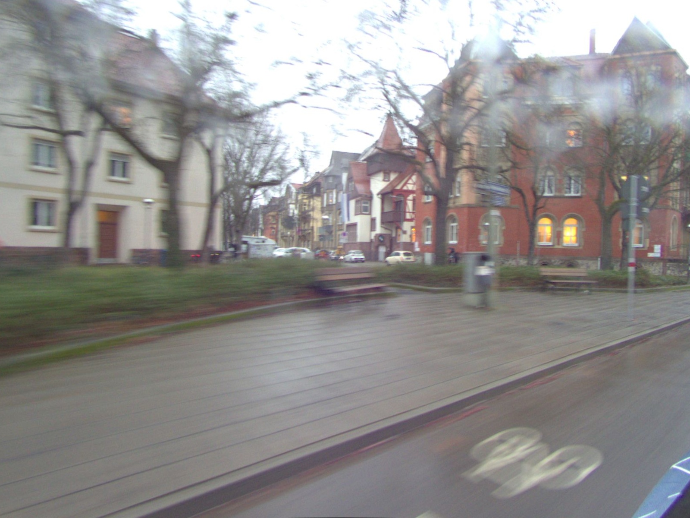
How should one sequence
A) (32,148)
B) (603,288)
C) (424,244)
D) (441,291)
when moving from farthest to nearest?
(424,244) > (32,148) > (603,288) > (441,291)

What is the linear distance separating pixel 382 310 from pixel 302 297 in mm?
1759

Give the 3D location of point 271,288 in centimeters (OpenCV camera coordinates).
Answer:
(-152, 58, 886)

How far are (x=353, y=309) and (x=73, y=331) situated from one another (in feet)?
16.6

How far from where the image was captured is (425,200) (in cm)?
4280

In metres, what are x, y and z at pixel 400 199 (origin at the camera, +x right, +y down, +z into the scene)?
(7.25, -7.48, 56.10)

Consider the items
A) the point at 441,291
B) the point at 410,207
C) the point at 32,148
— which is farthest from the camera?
the point at 410,207

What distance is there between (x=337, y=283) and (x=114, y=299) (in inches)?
214

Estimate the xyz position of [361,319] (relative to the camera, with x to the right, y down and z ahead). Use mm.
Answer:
(308, 1073, 7964)

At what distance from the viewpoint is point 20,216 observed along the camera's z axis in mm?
21490

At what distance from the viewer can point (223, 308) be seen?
24.5 ft

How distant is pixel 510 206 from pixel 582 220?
584 centimetres

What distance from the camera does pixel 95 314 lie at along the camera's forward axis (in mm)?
5806

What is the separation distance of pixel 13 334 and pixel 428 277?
478 inches

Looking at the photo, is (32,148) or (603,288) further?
(32,148)

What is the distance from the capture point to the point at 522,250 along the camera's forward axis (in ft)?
117

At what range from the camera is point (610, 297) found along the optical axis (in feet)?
45.0

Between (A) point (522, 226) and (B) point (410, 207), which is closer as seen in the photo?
(A) point (522, 226)

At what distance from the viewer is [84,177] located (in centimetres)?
2033

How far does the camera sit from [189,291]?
700 cm

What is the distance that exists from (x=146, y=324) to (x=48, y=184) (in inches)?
838

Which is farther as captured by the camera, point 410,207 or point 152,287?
point 410,207

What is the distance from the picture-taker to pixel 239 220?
51582 millimetres
